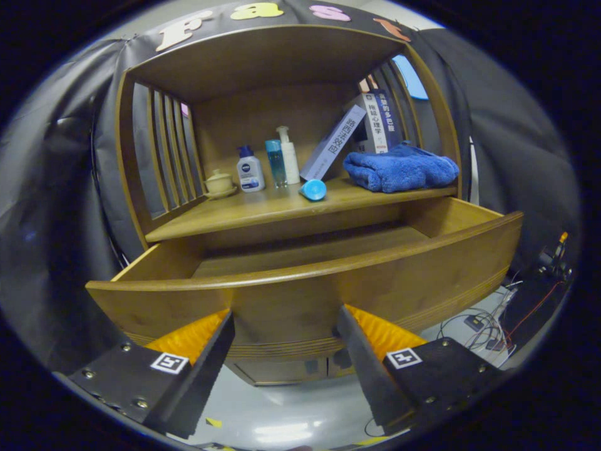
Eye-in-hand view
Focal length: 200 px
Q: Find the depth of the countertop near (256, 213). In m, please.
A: about 0.284 metres
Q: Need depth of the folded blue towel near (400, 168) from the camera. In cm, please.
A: about 26.8 centimetres
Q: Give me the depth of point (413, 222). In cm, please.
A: about 41.9 centimetres
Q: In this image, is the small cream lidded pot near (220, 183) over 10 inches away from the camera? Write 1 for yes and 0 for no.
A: 1
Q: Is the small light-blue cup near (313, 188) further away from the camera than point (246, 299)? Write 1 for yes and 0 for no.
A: 1
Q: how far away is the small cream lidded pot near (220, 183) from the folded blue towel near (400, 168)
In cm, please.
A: about 42.1 centimetres
